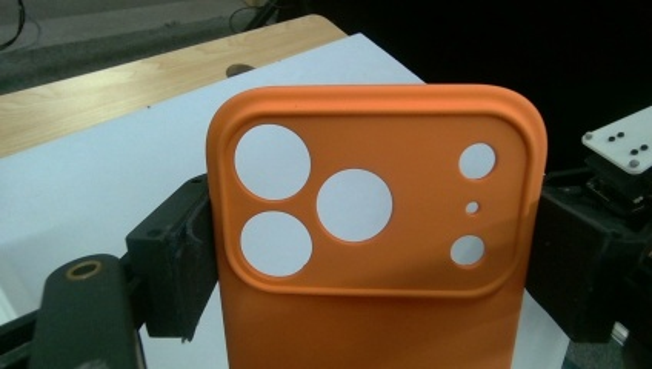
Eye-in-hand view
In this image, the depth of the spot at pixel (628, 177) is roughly 10.9 in.
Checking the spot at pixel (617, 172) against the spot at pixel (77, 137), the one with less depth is the spot at pixel (617, 172).
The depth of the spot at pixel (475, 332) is 3.3 in.
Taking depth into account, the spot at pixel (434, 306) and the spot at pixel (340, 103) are 2.2 in apart.
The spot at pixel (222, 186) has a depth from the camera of 3.1 in.
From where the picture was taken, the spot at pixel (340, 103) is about 2.8 in away.
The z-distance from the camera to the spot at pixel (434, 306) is 3.3 in.
